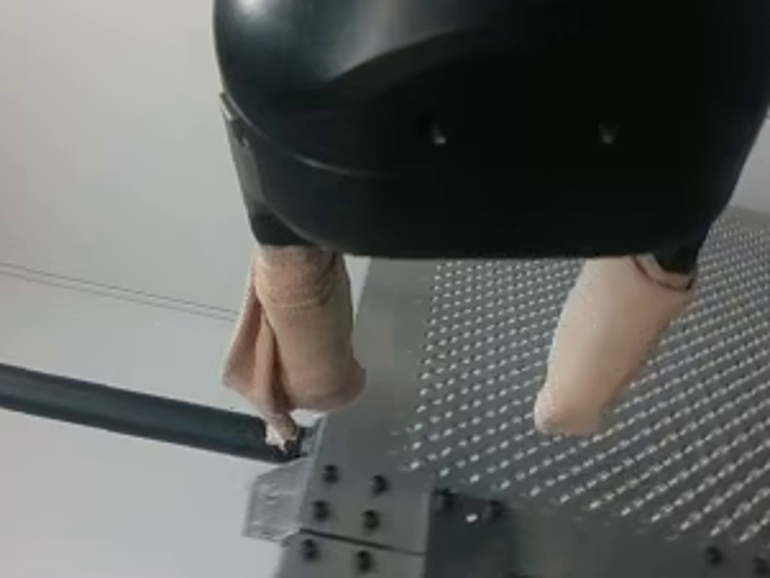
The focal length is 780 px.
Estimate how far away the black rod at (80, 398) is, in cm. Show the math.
Actual size ≈ 2.8 cm
Edge pixels: (76, 422), (84, 382)
Apparent size = √((84 - 76)² + (422 - 382)²) = 41 px
Distance from the camera = focal length × actual size / apparent size = 780 × 2.8 / 41 = 53.3 cm
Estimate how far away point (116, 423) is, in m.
0.533
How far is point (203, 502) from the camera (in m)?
1.423
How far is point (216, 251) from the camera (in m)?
1.682
